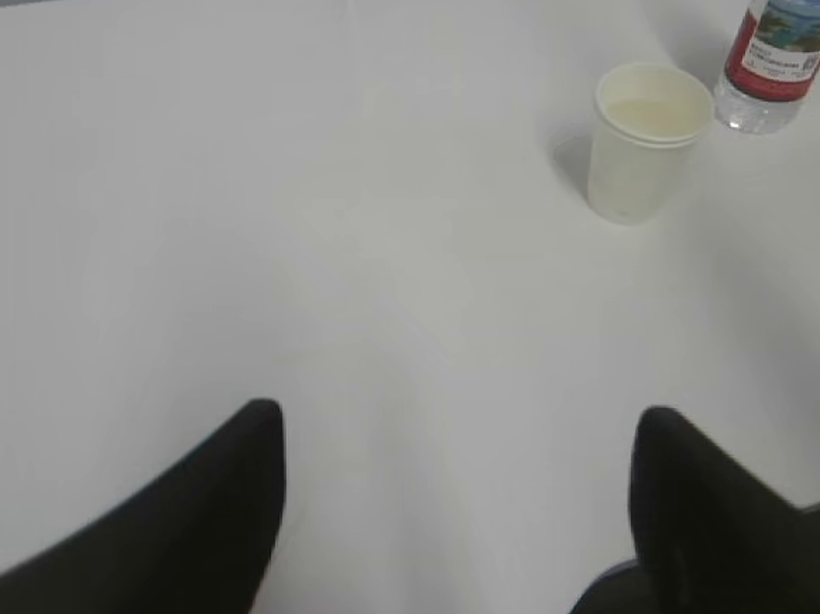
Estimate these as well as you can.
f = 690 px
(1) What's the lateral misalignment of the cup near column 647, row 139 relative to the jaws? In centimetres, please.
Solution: right 10.8
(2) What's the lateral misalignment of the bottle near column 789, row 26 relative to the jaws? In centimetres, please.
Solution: right 21.4
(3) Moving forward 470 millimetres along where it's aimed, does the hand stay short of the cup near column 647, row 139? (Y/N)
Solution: N
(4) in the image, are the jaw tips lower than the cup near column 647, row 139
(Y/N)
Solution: Y
